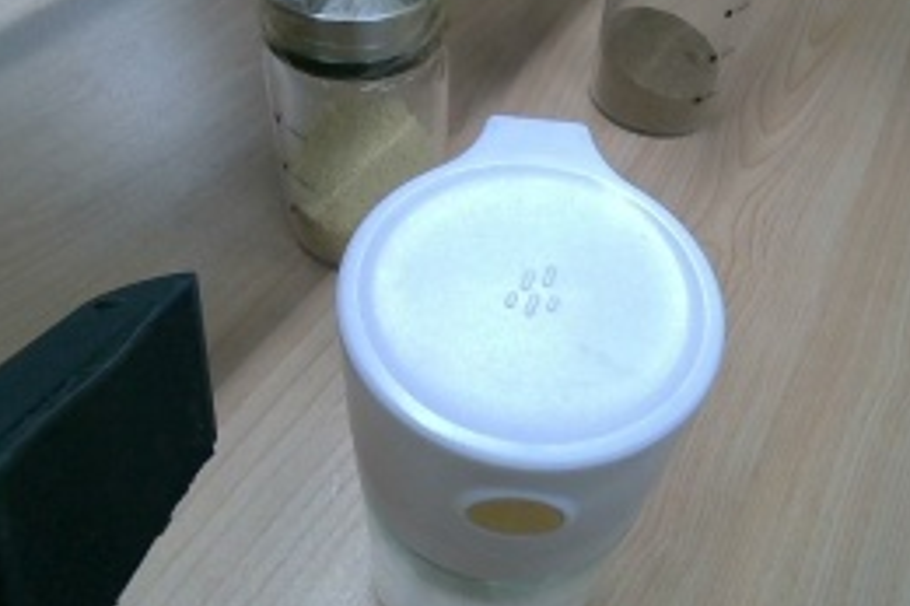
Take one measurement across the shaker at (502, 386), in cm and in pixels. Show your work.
Actual span ≈ 8.1 cm
Endpoints: (337, 291), (659, 476)
Apparent span = √((659 - 337)² + (476 - 291)²) = 371 px
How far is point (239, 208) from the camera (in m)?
0.39
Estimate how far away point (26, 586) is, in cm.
6.1
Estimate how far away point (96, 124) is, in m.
0.42
